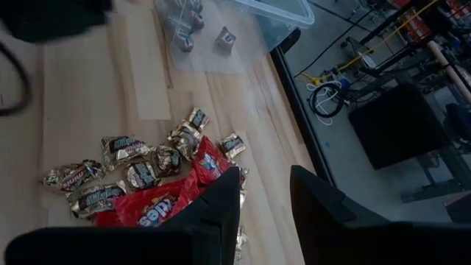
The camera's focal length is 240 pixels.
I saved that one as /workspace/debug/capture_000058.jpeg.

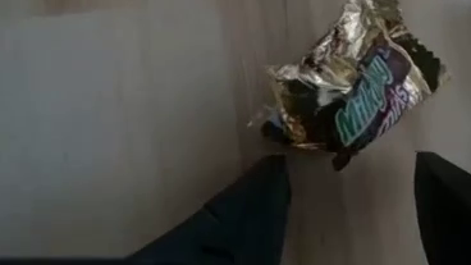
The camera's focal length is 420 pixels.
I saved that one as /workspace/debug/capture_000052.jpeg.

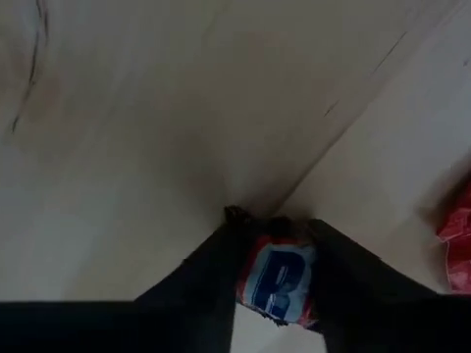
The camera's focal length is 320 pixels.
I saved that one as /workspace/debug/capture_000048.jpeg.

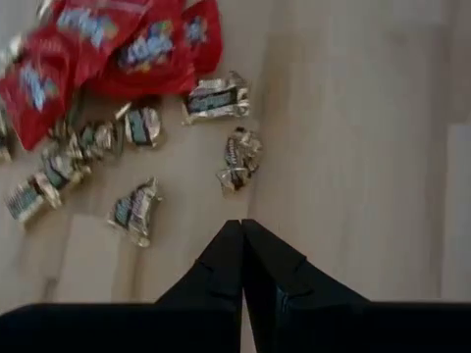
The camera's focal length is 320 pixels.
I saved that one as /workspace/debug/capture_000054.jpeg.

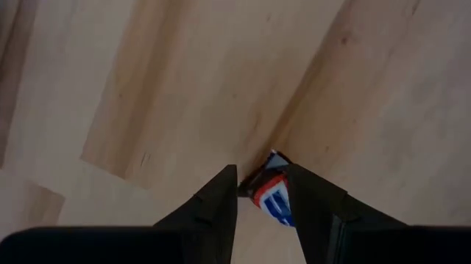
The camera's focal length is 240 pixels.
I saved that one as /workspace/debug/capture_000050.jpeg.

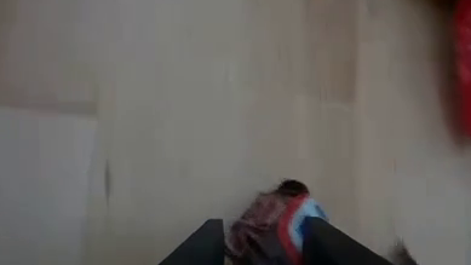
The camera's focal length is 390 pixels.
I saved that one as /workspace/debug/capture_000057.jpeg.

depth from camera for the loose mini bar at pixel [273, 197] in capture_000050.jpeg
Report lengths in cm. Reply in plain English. The distance from the camera to the loose mini bar at pixel [273, 197] in capture_000050.jpeg is 12.1 cm.
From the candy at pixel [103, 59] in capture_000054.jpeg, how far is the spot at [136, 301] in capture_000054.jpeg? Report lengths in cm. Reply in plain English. The distance separating the candy at pixel [103, 59] in capture_000054.jpeg and the spot at [136, 301] in capture_000054.jpeg is roughly 17.2 cm.
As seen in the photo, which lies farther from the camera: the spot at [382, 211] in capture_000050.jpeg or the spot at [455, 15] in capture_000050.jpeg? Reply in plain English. Comparing the spot at [455, 15] in capture_000050.jpeg and the spot at [382, 211] in capture_000050.jpeg, the more distant object is the spot at [382, 211] in capture_000050.jpeg.
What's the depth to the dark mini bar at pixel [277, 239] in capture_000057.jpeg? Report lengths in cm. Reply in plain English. From where the picture was taken, the dark mini bar at pixel [277, 239] in capture_000057.jpeg is about 10.7 cm away.
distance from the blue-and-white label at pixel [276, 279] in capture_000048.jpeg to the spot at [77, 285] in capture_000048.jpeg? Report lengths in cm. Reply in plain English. The 3D distance between the blue-and-white label at pixel [276, 279] in capture_000048.jpeg and the spot at [77, 285] in capture_000048.jpeg comes to 7.1 cm.
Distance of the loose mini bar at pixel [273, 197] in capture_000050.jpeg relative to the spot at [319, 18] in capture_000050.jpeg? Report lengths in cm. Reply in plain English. Going straight from the spot at [319, 18] in capture_000050.jpeg to the loose mini bar at pixel [273, 197] in capture_000050.jpeg covers 9.2 cm.
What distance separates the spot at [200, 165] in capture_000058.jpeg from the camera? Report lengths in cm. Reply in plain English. The spot at [200, 165] in capture_000058.jpeg lies at roughly 25.9 cm from the camera.
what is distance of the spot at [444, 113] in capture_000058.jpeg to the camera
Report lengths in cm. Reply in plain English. The camera depth at the spot at [444, 113] in capture_000058.jpeg is 292.2 cm.
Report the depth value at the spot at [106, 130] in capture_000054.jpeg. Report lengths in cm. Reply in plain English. The spot at [106, 130] in capture_000054.jpeg appears at a camera distance of 22.9 cm.
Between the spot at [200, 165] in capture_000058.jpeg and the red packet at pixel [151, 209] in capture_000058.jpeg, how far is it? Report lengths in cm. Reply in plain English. The spot at [200, 165] in capture_000058.jpeg lies at a distance from the red packet at pixel [151, 209] in capture_000058.jpeg of about 6.7 cm.
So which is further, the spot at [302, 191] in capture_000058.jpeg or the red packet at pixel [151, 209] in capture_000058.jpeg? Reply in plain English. Of the spot at [302, 191] in capture_000058.jpeg and the red packet at pixel [151, 209] in capture_000058.jpeg, the one sitting further away is the red packet at pixel [151, 209] in capture_000058.jpeg.
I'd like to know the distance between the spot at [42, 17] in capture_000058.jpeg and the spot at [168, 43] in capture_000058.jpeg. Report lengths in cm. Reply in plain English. The direct distance between the spot at [42, 17] in capture_000058.jpeg and the spot at [168, 43] in capture_000058.jpeg works out to 23.0 cm.
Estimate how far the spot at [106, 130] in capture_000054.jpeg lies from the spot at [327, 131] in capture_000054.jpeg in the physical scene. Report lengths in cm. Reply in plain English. The vector from the spot at [327, 131] in capture_000054.jpeg to the spot at [106, 130] in capture_000054.jpeg has a length of 16.6 cm.
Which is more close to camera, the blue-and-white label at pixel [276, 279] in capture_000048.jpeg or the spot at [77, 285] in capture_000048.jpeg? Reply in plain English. Between the blue-and-white label at pixel [276, 279] in capture_000048.jpeg and the spot at [77, 285] in capture_000048.jpeg, the one more in the foreground is the blue-and-white label at pixel [276, 279] in capture_000048.jpeg.
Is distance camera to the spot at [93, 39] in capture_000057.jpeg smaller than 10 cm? No
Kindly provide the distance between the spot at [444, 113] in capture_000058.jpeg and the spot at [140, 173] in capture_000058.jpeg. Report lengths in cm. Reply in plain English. The direct distance between the spot at [444, 113] in capture_000058.jpeg and the spot at [140, 173] in capture_000058.jpeg works out to 377.5 cm.
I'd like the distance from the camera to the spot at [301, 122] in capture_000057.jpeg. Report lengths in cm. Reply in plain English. Measured from the camera, the spot at [301, 122] in capture_000057.jpeg is 14.5 cm away.
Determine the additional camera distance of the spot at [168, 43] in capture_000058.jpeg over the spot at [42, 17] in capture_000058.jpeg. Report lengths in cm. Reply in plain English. The distance from the camera to the spot at [168, 43] in capture_000058.jpeg exceeds that to the spot at [42, 17] in capture_000058.jpeg by 22.0 cm.
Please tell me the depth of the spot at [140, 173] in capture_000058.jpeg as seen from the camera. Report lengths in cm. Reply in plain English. The spot at [140, 173] in capture_000058.jpeg lies at roughly 25.5 cm from the camera.
